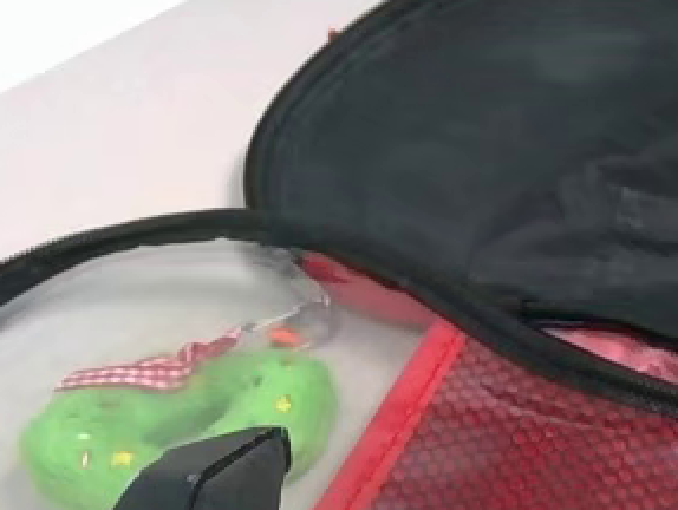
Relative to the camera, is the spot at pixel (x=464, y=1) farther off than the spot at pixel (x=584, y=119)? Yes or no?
Yes.
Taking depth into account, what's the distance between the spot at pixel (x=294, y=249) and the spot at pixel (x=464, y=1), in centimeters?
I get 15.4 cm.
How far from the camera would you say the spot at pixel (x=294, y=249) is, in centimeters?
It's roughly 29.7 cm from the lens.
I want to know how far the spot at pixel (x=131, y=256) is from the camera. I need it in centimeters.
The camera is 32.5 cm from the spot at pixel (x=131, y=256).
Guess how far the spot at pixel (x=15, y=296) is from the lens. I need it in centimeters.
Looks like 31.4 cm.
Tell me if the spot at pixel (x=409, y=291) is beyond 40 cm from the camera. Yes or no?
No.
